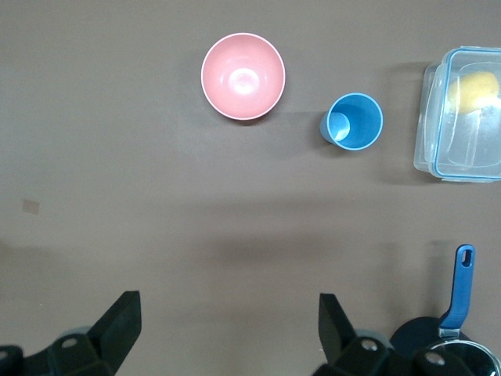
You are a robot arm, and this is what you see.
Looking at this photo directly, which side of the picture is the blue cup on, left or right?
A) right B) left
A) right

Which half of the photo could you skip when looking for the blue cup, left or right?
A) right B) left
B) left

